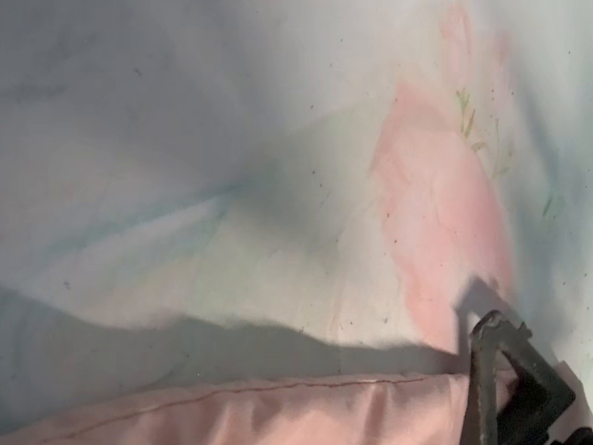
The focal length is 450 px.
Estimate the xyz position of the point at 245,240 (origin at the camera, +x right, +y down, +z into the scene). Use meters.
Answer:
(-0.013, 0.005, 0.116)

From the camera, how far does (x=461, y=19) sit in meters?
0.18

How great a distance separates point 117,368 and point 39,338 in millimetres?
17

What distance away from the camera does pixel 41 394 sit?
0.273 ft

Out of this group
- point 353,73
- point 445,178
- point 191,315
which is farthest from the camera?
point 445,178

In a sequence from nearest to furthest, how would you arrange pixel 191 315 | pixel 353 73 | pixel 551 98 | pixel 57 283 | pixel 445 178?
pixel 57 283
pixel 191 315
pixel 353 73
pixel 445 178
pixel 551 98

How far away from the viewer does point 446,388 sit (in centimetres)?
17.5

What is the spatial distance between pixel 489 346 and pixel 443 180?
0.06 meters

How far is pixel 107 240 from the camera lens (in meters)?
0.09

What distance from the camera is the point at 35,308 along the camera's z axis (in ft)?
0.27

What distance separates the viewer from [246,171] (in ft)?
0.38

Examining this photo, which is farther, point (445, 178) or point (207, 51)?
point (445, 178)

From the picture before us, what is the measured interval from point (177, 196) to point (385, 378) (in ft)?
0.33

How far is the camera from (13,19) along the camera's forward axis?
0.08m

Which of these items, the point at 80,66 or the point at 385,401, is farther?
the point at 385,401

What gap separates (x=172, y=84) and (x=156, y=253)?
0.109ft

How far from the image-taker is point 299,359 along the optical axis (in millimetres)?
131

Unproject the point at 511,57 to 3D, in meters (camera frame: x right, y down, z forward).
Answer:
(0.092, -0.063, 0.211)

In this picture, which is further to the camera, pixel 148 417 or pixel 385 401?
pixel 385 401

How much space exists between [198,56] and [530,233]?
0.694 ft

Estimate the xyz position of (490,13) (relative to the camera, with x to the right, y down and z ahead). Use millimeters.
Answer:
(75, -73, 194)

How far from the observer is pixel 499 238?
0.22 metres
